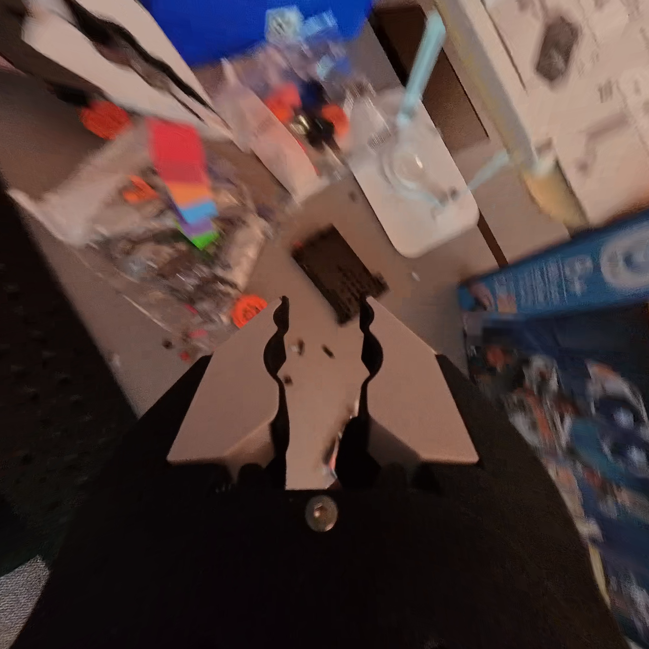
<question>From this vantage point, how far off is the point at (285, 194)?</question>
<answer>12.1in from the camera.</answer>
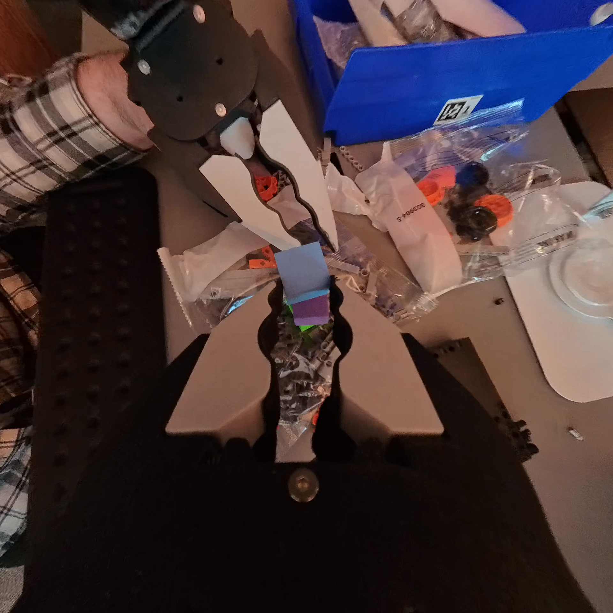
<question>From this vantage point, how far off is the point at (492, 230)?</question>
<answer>9.9in from the camera.</answer>
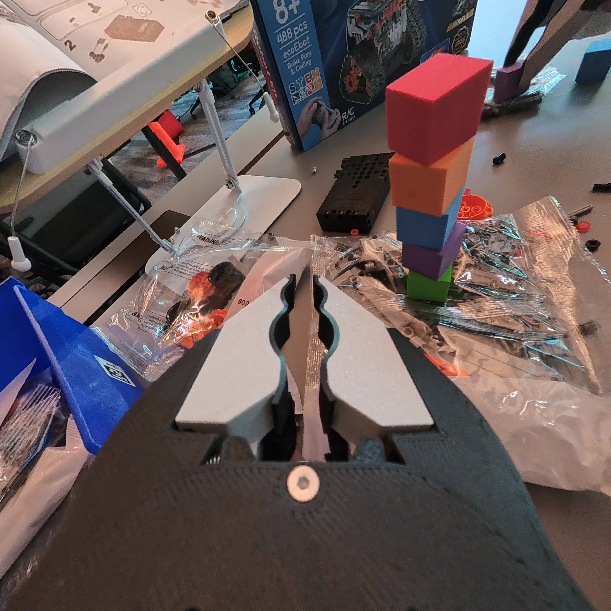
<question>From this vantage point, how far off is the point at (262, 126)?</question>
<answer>21.5in from the camera.</answer>
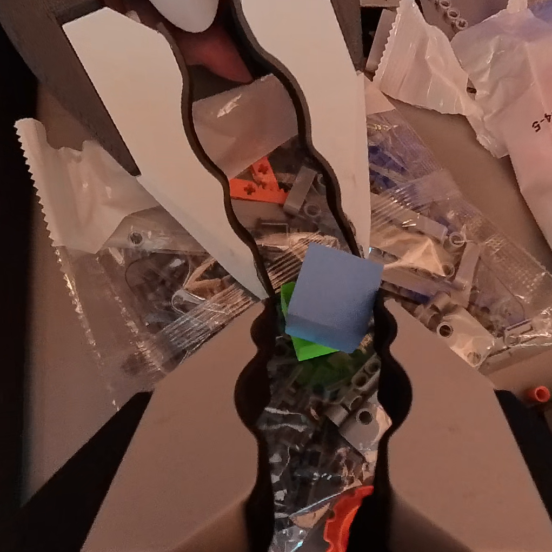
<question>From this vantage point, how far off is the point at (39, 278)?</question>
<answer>8.3in from the camera.</answer>
